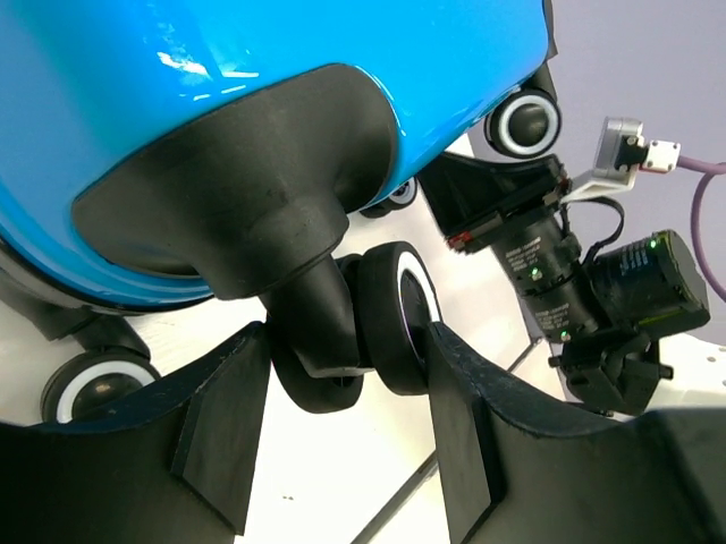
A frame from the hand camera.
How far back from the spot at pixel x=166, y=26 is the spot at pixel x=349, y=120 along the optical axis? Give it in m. 0.034
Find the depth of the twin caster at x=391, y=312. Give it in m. 0.132
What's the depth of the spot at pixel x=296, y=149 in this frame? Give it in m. 0.106
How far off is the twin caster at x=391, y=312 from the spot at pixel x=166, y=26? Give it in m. 0.088
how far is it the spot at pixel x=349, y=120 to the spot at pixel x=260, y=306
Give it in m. 0.266
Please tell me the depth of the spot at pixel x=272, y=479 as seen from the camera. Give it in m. 0.332
